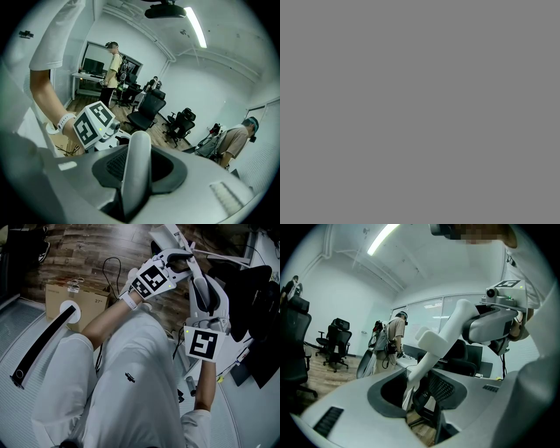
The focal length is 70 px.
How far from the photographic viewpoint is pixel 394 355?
845mm

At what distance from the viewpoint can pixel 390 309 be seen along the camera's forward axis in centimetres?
278.5

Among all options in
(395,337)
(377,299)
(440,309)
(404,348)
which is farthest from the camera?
(377,299)

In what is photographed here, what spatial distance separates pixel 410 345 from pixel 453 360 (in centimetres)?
133.6

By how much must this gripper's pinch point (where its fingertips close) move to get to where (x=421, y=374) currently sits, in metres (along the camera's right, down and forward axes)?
(-0.005, 0.006, -0.014)

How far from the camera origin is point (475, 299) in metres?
1.040

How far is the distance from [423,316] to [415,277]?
2159 millimetres

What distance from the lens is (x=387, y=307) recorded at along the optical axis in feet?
8.806

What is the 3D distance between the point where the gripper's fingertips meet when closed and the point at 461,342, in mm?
426

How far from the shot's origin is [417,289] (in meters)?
2.166

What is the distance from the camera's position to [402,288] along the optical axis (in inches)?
109.74

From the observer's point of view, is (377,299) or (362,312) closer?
(362,312)

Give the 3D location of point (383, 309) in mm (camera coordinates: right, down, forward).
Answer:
(-1574, -1181, 2539)

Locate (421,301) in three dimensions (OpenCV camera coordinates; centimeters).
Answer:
(6.6, -108.1, 186.6)

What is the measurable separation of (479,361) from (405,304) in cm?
255.0

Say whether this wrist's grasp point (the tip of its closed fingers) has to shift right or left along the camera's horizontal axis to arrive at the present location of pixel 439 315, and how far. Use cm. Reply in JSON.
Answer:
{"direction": "right", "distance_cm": 44.7}

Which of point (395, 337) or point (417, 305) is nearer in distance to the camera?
point (395, 337)

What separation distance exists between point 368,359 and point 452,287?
2299mm

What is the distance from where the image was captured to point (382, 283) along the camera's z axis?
7.571ft

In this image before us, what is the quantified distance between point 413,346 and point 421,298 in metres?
1.475

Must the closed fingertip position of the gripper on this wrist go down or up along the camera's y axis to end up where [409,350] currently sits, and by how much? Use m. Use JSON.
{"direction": "down", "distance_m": 0.281}

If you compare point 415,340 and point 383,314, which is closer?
point 415,340

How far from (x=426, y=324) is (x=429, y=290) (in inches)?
47.63

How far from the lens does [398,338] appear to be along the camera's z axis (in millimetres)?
845

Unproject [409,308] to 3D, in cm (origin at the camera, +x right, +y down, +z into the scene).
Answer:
(-33.7, -95.6, 209.8)

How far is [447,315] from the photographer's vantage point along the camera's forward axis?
130.8 centimetres

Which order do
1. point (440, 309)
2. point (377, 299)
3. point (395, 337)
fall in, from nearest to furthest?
1. point (395, 337)
2. point (440, 309)
3. point (377, 299)
